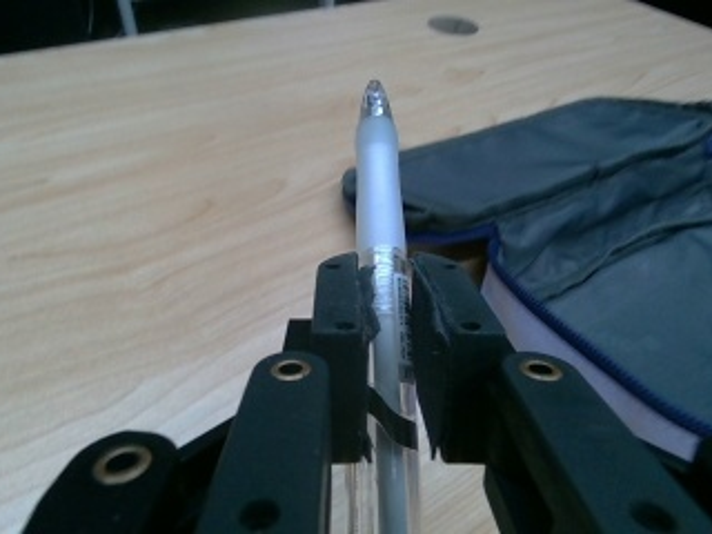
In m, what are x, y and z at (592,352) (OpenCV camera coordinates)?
(0.075, 0.027, 0.155)

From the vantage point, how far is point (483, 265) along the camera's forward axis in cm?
24.2

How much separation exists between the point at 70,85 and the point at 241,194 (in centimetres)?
18.2

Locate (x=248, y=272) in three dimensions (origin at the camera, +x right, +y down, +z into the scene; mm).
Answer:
(-51, 3, 227)

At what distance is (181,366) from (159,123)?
0.622 ft

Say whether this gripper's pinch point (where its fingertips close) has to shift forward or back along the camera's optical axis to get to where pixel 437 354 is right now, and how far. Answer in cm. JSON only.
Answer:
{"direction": "back", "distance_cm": 3.3}

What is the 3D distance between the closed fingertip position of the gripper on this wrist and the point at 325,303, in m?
0.031

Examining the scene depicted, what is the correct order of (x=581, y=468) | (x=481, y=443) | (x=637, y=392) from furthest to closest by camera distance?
1. (x=637, y=392)
2. (x=481, y=443)
3. (x=581, y=468)

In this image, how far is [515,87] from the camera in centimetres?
38.6

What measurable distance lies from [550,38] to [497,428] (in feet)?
1.614

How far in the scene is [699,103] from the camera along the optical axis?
0.294 metres

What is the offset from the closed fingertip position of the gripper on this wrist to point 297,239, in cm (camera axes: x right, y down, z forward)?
(-3.6, -2.2, 13.1)

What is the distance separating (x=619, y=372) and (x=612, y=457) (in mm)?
108

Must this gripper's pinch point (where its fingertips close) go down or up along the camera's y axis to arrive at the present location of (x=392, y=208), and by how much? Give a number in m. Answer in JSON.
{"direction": "up", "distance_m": 0.021}

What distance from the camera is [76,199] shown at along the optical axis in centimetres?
25.3

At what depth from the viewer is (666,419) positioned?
13.6cm

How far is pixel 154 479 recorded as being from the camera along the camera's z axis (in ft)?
0.178

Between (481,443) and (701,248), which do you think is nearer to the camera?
(481,443)

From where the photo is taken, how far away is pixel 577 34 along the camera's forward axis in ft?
1.573

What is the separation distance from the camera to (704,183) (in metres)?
0.277

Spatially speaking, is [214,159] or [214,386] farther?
[214,159]

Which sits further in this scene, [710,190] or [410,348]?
[710,190]

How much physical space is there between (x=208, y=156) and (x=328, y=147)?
0.074m

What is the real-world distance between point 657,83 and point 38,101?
48.1 centimetres

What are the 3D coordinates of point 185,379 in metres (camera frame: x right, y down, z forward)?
(-0.066, 0.044, 0.186)

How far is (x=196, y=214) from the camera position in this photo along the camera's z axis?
0.252 metres

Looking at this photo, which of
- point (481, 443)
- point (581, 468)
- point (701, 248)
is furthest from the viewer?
point (701, 248)
